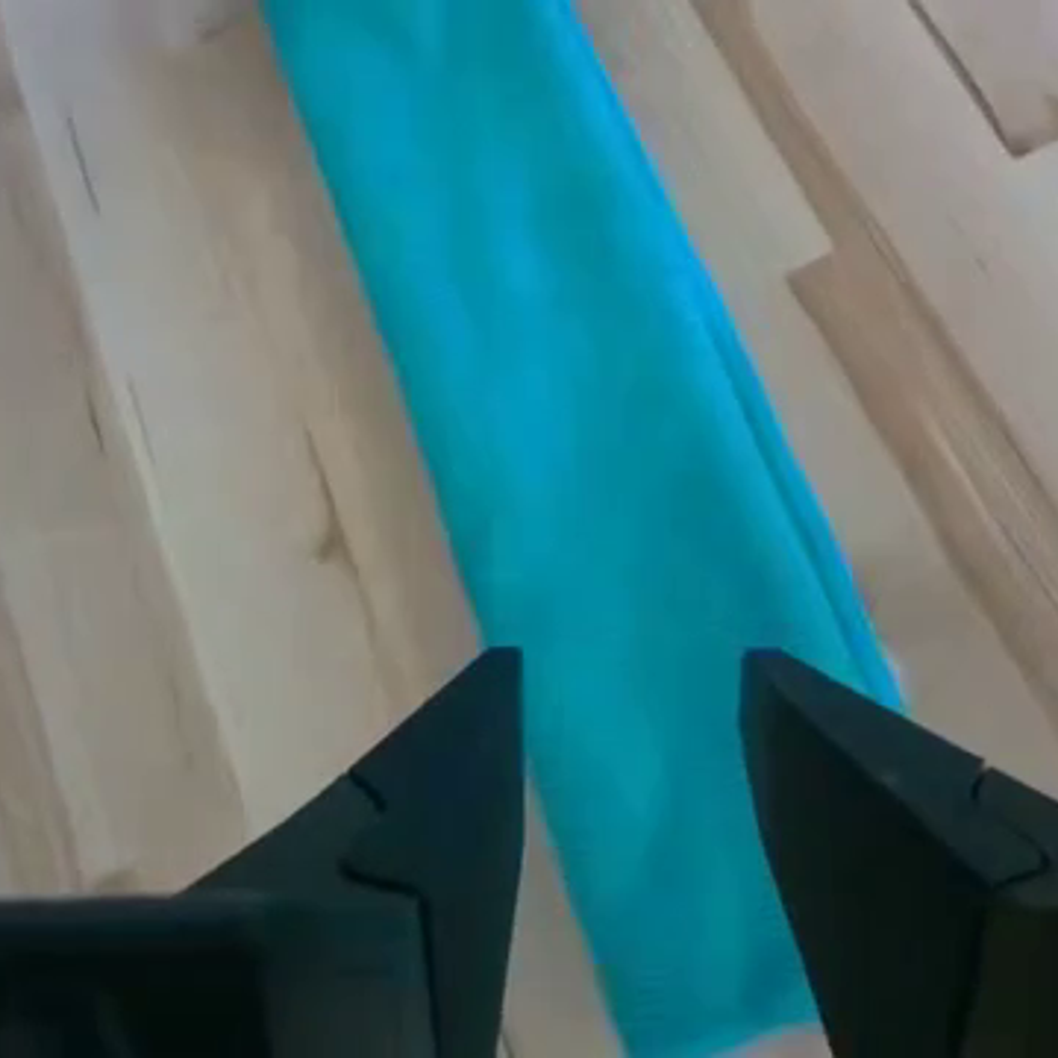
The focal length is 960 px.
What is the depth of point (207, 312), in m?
0.25
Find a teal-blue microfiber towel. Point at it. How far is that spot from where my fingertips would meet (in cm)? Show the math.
Where the fingertips would meet: at (657, 684), depth ~ 10.9 cm
Teal-blue microfiber towel: at (645, 553), depth ~ 20.6 cm
Forward = object depth - fingertip depth = 20.6 - 10.9 = 9.7 cm
Right of the fingertips ~ 0.7 cm
Down from the fingertips ~ -1.2 cm
Straight-line distance = sqrt(forward**2 + right**2 + down**2) = sqrt(9.7**2 + 0.7**2 + (-1.2)**2) = 9.8 cm
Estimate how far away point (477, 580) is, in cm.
21.5
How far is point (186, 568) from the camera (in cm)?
23.6
